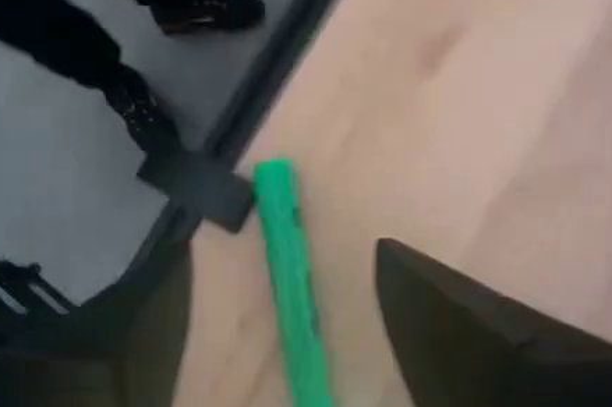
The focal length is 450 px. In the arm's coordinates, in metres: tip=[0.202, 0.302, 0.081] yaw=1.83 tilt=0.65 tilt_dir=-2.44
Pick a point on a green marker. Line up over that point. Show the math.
Green marker: pixel (293, 292)
Spot straight below the gripper: (333, 269)
Offset right in the picture ≈ -0.016 m
Offset up in the picture ≈ -0.009 m
Picture right, in the arm's axes = (cos(yaw), sin(yaw)) = (cos(1.83), sin(1.83)) = (-0.256, 0.967)
Picture up, in the arm's axes = (-sin(yaw), cos(yaw)) = (-0.967, -0.256)
Move = offset right × picture right + offset up × picture up = -0.016 × (-0.256, 0.967) + (-0.009) × (-0.967, -0.256) = (0.013, -0.013) m
New position = tip + move = (0.202, 0.302) + (0.013, -0.013) = (0.215, 0.289) m
Distance to move = √(0.013² + (-0.013)²) = 0.018 m
Already lined up (within 0.02 m)? 0.018 < 0.02, so yes
